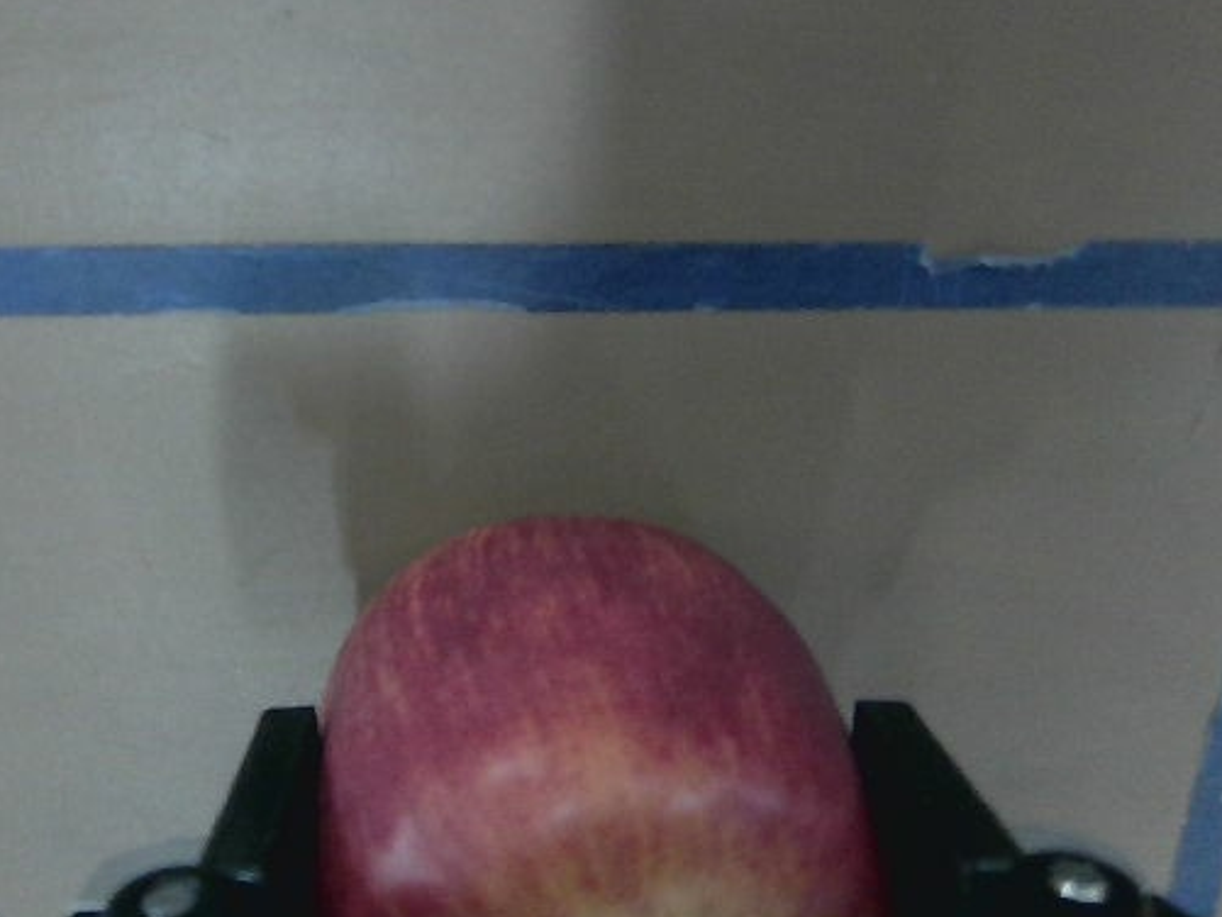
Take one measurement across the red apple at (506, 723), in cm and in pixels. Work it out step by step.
Physical size: about 6.4 cm
Endpoints: (325, 723), (840, 723)
Apparent size = 840 - 325 = 515 px
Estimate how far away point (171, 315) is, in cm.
17.1
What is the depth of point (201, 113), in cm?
16.1
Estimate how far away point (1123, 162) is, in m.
0.166
